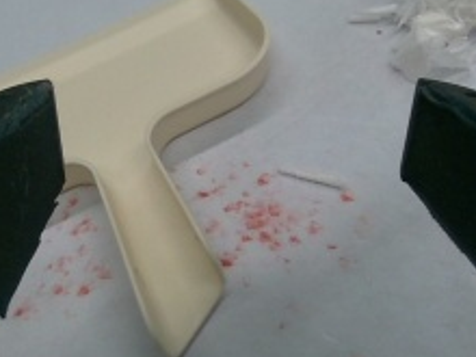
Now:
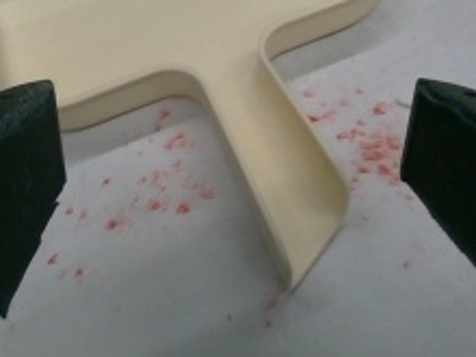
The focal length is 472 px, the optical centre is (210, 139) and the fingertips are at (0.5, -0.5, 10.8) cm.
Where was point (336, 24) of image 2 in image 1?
[227, 104]
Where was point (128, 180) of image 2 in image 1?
[36, 268]
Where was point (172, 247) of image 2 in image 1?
[71, 329]
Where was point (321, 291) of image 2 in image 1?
out of view
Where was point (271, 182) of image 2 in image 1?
[158, 259]
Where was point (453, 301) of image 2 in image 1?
out of view
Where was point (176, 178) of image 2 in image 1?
[79, 262]
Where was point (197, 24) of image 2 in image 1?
[106, 116]
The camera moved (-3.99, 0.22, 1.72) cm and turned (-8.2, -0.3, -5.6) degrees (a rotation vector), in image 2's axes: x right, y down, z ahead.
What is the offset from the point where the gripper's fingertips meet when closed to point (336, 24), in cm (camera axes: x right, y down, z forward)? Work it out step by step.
Same point in image 1: (227, 104)
Lens distortion: small
Without the rotation = (227, 104) rotated by (8.2, 0.3, 5.6) degrees = (237, 37)
Disparity in x = 237 - 336 = -99 px
Pixels from centre = 237 - 210 = 27 px
Depth = (focal length · move right - pixels from centre · move ahead) / disparity = (472 · (-3.99) - 27 · 1.72) / (-99) = (-1883.28 - 46.44) / (-99) = -1929.72 / (-99) = 19.5 cm
Right of the camera = (x - centre x) · depth / focal length = (336 - 210) · 19.5 / 472 = 5.2 cm
Down from the camera = (y - centre y) · depth / focal length = (24 - 139) · 19.5 / 472 = -4.8 cm
Offset = (right, down, depth) - fingertips = (5.2, -4.8, 19.5) - (0.5, -0.5, 10.8) = (4.7, -4.3, 8.7) cm
Between the fingers? no
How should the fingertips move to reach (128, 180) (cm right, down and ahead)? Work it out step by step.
Same point in image 1: (36, 268)
Lens distortion: small
Without the rotation = (36, 268) rotated by (8.2, 0.3, 5.6) degrees = (35, 181)
Disparity in x = 35 - 128 = -93 px
Pixels from centre = 35 - 210 = -175 px
Depth = (focal length · move right - pixels from centre · move ahead) / disparity = (472 · (-3.99) - (-175) · 1.72) / (-93) = (-1883.28 - (-301)) / (-93) = -1582.28 / (-93) = 17.0 cm
Right of the camera = (x - centre x) · depth / focal length = (128 - 210) · 17.0 / 472 = -3.0 cm
Down from the camera = (y - centre y) · depth / focal length = (180 - 139) · 17.0 / 472 = 1.5 cm
Offset = (right, down, depth) - fingertips = (-3.0, 1.5, 17.0) - (0.5, -0.5, 10.8) = (-3.5, 2.0, 6.2) cm
Between the fingers? no
